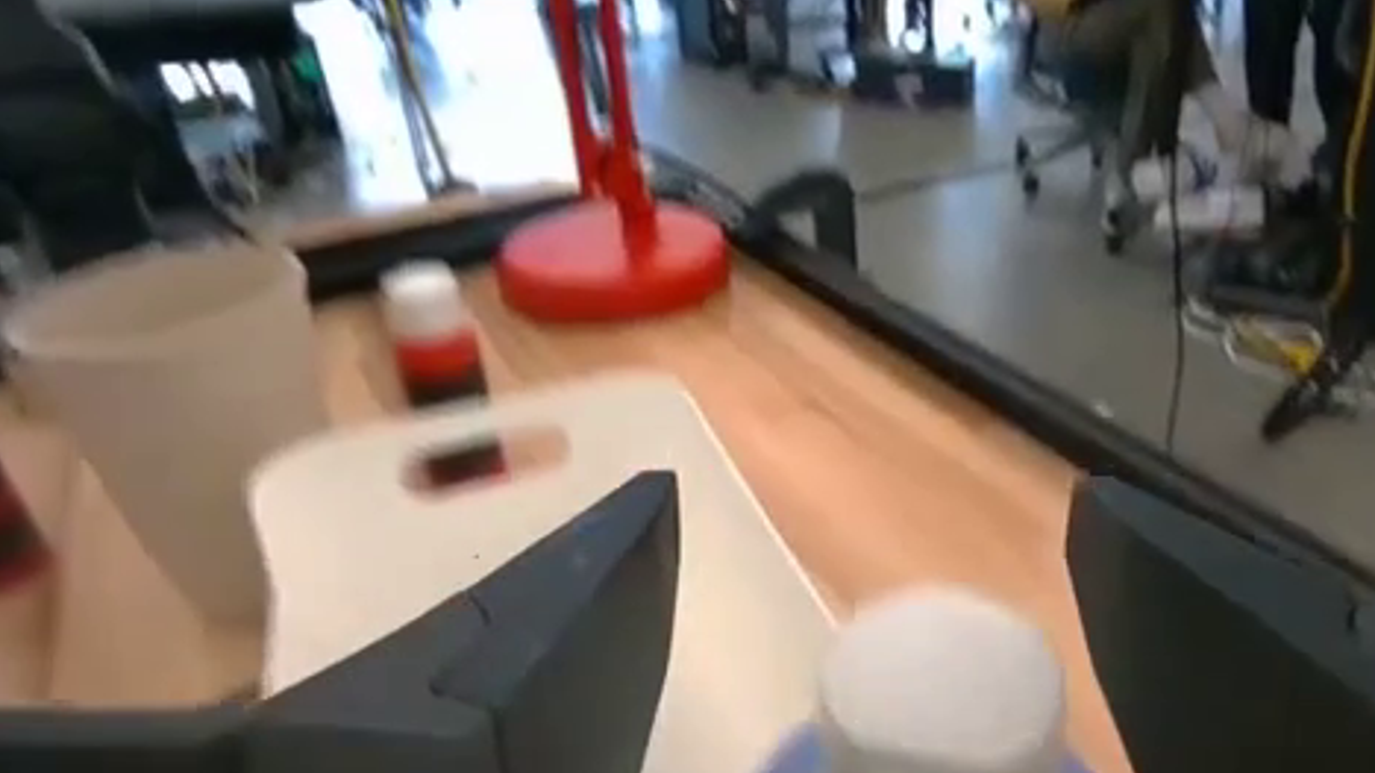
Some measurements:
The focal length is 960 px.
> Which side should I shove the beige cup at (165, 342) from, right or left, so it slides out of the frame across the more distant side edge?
left
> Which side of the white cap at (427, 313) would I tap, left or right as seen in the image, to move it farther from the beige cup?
left
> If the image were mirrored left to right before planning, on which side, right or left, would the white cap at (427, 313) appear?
right
